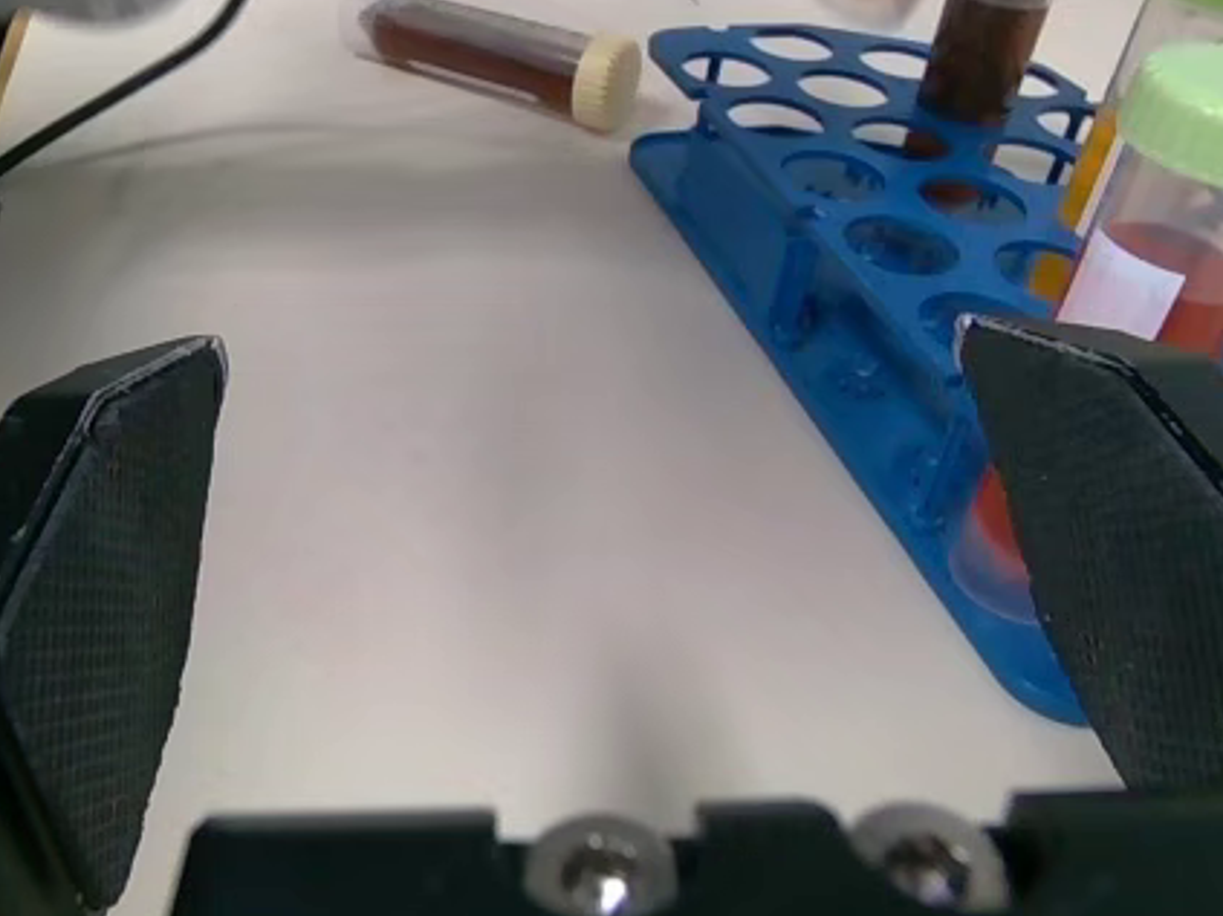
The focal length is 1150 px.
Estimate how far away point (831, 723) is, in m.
0.218
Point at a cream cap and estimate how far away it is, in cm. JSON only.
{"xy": [605, 85], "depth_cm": 38.9}
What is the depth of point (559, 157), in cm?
39.1
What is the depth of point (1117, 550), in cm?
8.0
